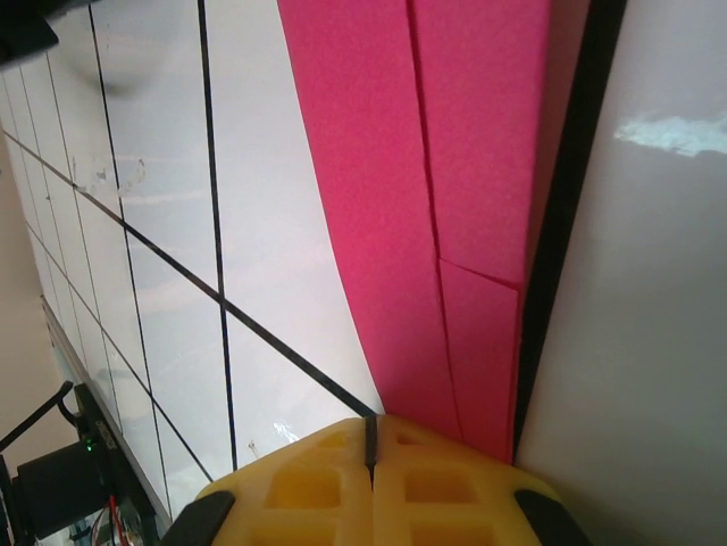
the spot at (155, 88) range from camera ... 14.5 cm
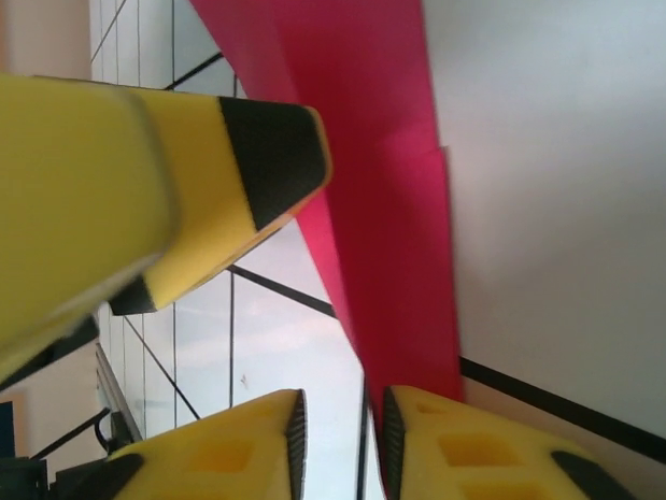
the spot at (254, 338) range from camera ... 18.5 cm
